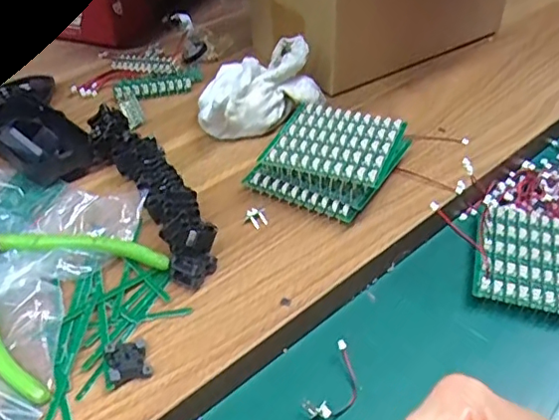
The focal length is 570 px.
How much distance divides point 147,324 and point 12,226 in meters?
0.119

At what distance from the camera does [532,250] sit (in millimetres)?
379

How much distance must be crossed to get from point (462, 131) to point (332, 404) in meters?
0.251

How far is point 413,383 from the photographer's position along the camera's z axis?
1.036 ft

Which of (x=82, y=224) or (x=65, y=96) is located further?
(x=65, y=96)

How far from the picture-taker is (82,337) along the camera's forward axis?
11.88 inches

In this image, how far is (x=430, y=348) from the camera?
332 mm

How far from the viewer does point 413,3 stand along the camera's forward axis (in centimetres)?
65.7

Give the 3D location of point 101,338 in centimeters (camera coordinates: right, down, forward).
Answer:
(-9.4, 6.9, 30.2)

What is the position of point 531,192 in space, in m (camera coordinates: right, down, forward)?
(0.188, -0.013, 0.422)

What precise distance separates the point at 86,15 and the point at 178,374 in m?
0.408

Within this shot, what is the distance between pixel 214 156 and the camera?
1.420ft

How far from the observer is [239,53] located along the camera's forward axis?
1.914 feet

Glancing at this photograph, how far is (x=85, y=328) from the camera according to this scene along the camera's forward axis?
0.306 metres

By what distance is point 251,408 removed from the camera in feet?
0.982

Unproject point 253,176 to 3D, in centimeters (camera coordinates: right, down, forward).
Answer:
(-1.8, -2.3, 39.0)

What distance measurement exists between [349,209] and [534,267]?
0.126m

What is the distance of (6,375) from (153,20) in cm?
43.0

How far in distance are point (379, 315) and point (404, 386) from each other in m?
0.048

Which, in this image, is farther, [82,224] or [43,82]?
[43,82]

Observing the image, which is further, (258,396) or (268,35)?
(268,35)

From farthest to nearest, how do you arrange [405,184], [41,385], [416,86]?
[416,86]
[405,184]
[41,385]

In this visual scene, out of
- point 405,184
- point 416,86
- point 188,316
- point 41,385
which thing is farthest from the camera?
point 416,86
